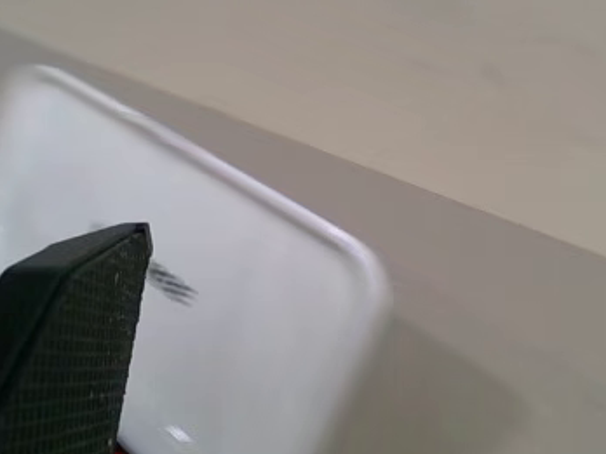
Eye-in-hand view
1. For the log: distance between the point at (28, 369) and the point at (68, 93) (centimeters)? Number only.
21.6
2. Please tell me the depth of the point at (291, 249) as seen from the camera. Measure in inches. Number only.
7.4
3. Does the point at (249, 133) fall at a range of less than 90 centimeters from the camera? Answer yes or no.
yes
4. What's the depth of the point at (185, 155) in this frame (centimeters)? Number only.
21.6
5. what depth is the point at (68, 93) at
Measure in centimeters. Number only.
26.1
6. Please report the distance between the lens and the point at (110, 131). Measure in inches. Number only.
9.5
